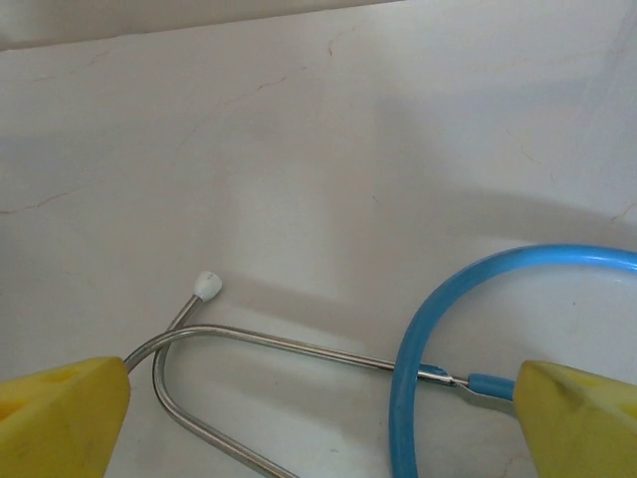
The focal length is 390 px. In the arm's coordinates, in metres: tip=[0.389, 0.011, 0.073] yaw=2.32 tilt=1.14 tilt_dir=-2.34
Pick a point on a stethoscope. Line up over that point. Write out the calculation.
Stethoscope: pixel (403, 398)
Where the gripper would land: (339, 435)
Error right in the picture ≈ 0.023 m
Error up in the picture ≈ 0.009 m
Picture right, in the arm's axes = (cos(yaw), sin(yaw)) = (cos(2.32), sin(2.32)) = (-0.681, 0.732)
Picture up, in the arm's axes = (-sin(yaw), cos(yaw)) = (-0.732, -0.681)
Move = error right · picture right + error up · picture up = 0.023 · (-0.681, 0.732) + 0.009 · (-0.732, -0.681) = (-0.022, 0.011) m
Target = tip + move = (0.389, 0.011) + (-0.022, 0.011) = (0.367, 0.022) m
Distance to move = √((-0.022)² + 0.011²) = 0.025 m
Lined up before moving (within 0.02 m)? 0.025 ≥ 0.02, so no
